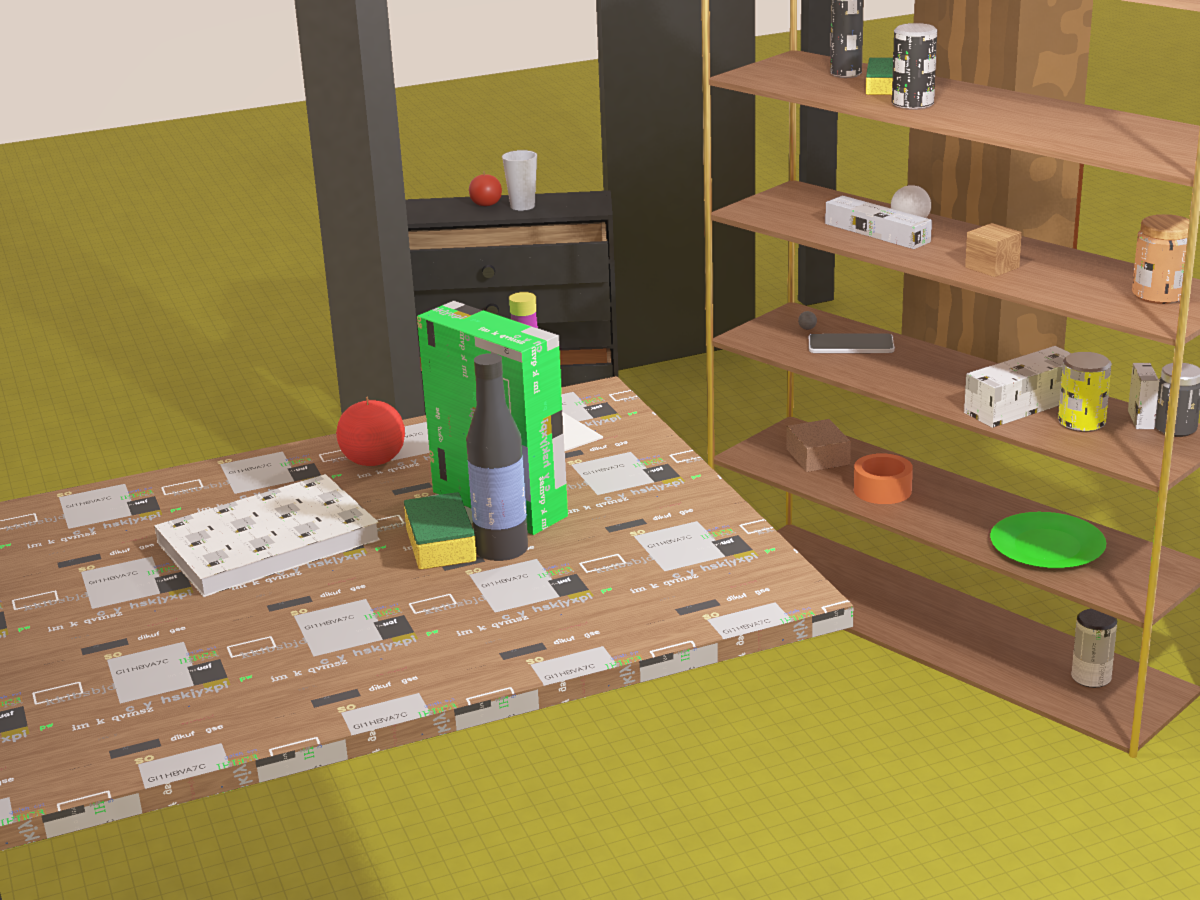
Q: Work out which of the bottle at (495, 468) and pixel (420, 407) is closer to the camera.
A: bottle at (495, 468)
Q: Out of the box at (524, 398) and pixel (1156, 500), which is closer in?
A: box at (524, 398)
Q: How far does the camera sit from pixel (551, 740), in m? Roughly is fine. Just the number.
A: 3.0
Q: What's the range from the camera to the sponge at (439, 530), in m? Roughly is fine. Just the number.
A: 2.0
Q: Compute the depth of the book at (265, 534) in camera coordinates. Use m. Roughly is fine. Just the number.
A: 2.0
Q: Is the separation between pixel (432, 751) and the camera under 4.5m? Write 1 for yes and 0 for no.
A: 1
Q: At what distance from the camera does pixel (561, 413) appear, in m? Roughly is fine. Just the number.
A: 2.0
